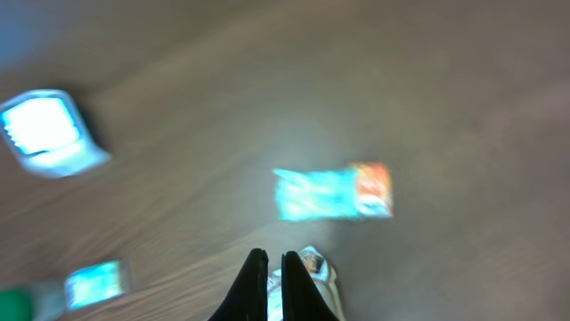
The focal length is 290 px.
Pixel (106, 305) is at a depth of 46.4 centimetres.
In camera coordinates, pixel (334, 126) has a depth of 47.8 centimetres.
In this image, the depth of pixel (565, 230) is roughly 40.6 centimetres.
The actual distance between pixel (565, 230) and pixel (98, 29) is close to 86.8 centimetres.
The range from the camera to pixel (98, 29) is 57.5 centimetres.
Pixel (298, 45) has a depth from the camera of 51.5 centimetres.
